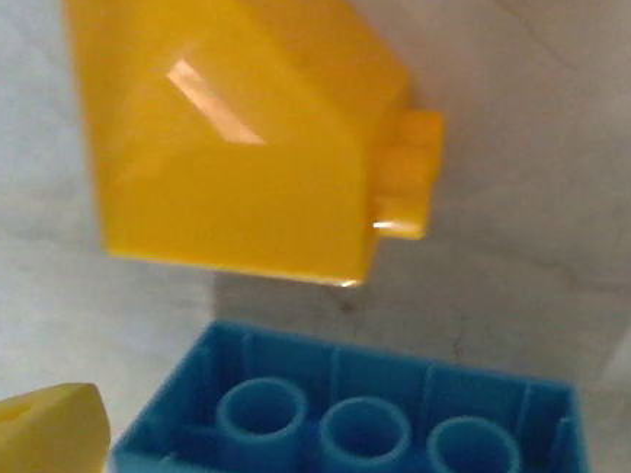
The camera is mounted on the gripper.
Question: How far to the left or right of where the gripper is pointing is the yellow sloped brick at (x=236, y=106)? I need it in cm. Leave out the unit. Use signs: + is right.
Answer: -1.4

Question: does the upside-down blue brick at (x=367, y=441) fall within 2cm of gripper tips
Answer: yes

